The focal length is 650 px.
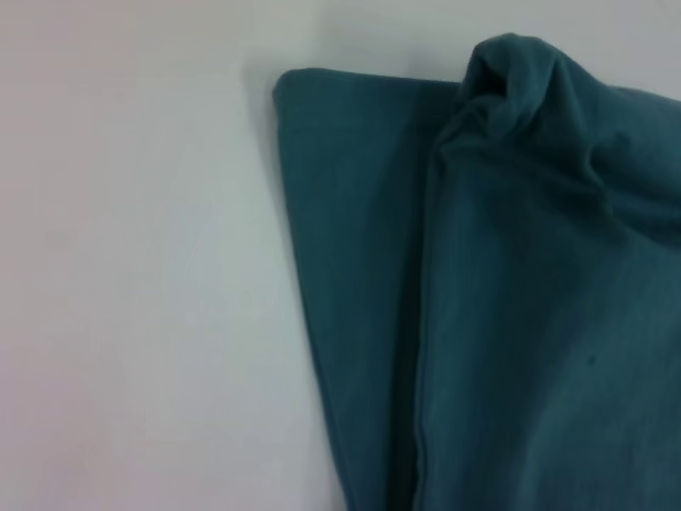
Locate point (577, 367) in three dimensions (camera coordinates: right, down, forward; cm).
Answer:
(8.7, 3.9, 23.3)

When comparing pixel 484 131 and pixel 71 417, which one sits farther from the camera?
pixel 484 131

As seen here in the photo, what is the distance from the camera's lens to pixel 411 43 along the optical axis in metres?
0.28

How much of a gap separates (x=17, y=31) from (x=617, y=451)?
0.25 meters

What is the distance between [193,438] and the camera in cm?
18.8

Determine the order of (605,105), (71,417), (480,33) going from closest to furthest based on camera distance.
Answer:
(71,417), (605,105), (480,33)

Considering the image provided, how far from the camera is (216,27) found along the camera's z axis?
0.780ft

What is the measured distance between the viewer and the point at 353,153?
24.1cm

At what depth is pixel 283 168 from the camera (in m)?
0.23

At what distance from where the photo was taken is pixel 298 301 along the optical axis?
0.708 ft

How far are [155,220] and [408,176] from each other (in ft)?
0.32

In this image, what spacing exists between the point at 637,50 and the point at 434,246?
0.631 feet

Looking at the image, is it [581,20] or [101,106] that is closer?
[101,106]

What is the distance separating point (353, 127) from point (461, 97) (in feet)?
0.14

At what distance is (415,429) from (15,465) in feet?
0.38

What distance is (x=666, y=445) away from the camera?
0.812ft

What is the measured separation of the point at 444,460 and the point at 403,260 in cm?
6.9

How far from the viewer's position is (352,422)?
0.21 metres

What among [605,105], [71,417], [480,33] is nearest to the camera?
[71,417]

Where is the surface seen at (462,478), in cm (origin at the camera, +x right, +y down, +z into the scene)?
(4.2, 7.2, 21.3)

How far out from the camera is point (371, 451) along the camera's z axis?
206 millimetres

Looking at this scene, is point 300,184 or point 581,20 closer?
point 300,184

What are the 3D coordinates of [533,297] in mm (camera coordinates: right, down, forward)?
(73, 14, 239)
